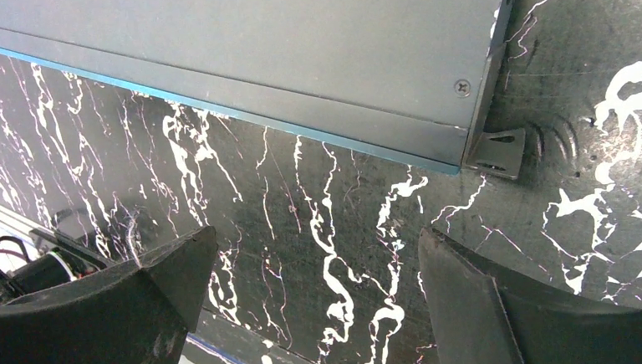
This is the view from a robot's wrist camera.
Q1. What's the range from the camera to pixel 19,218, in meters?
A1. Around 0.607 meters.

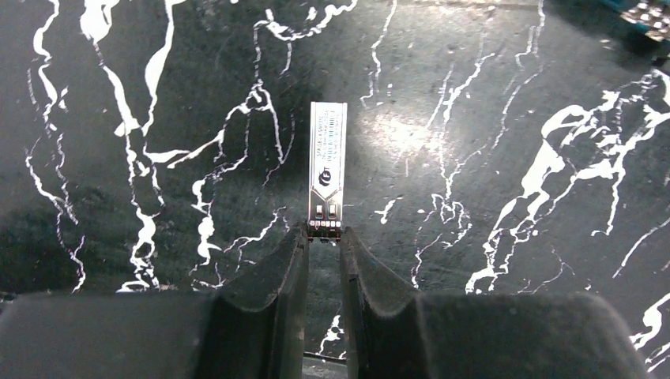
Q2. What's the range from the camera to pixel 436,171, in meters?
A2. Around 0.179 meters.

